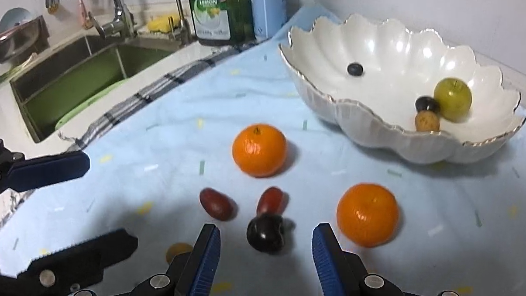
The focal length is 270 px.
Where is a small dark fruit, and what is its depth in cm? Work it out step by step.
Position in the image: (266, 230)
Opposite edges: (265, 212), (265, 252)
Span in pixels = 252 - 212 = 40 px
True span ~ 2.7 cm
Depth = focal length * true span / span in pixels = 270 * 2.7 / 40 = 18.2 cm
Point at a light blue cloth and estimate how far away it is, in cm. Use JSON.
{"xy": [476, 230], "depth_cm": 16.5}
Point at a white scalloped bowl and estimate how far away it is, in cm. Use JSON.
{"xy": [317, 69], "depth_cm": 31.9}
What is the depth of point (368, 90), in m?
0.308
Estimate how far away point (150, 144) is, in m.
0.265
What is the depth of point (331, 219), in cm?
19.2
